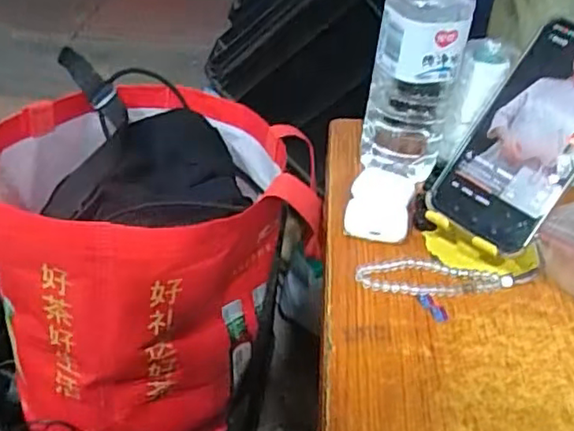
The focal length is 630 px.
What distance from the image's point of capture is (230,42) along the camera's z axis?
1020 millimetres

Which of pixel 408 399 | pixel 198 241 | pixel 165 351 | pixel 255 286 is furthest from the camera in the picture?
pixel 255 286

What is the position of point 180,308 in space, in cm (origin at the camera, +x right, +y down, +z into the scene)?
(-9.6, 8.4, 57.4)

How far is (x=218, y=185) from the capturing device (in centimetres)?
64.0

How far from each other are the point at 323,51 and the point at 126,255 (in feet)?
1.763

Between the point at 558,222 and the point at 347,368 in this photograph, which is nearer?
the point at 347,368

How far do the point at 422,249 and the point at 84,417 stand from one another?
381 mm

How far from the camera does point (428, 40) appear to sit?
48.8 cm

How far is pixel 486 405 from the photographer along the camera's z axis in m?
0.373

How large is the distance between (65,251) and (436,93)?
338mm

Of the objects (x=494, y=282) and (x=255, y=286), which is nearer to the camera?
(x=494, y=282)

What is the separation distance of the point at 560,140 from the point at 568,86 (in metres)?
0.040

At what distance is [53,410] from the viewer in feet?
2.081

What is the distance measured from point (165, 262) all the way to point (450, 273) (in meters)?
0.231

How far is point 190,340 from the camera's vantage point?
0.609 meters

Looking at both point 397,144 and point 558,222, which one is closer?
point 558,222

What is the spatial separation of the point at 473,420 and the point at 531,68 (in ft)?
0.855

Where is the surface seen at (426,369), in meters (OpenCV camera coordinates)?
(0.088, 0.096, 0.391)

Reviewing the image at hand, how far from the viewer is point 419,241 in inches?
19.73

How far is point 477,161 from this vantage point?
1.521 feet

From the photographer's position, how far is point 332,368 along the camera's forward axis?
1.276 ft

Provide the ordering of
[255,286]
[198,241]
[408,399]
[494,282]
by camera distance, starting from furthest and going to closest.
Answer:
[255,286] > [198,241] > [494,282] > [408,399]

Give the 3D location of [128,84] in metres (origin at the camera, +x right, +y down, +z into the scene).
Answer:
(-0.183, -0.150, 0.730)
